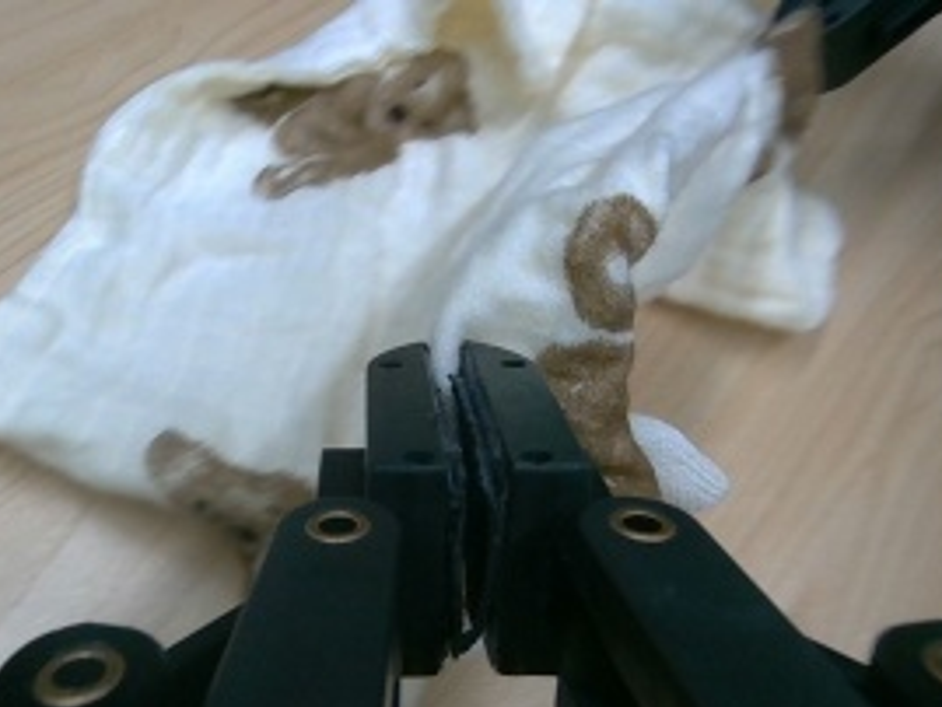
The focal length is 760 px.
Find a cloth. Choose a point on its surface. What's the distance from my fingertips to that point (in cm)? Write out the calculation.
Where the fingertips would meet: pixel (460, 433), depth ≈ 11.2 cm
Cloth: pixel (351, 264), depth ≈ 19.4 cm
Ahead = object depth - fingertip depth = 19.4 - 11.2 = 8.2 cm
Right of the fingertips ≈ -2.0 cm
Down from the fingertips ≈ -4.2 cm
Total distance = √(ahead² + right² + down²) = √(8.2² + (-2.0)² + (-4.2)²) = 9.4 cm
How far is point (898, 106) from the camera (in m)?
0.28
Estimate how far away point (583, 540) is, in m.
0.07
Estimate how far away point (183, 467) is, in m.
0.15
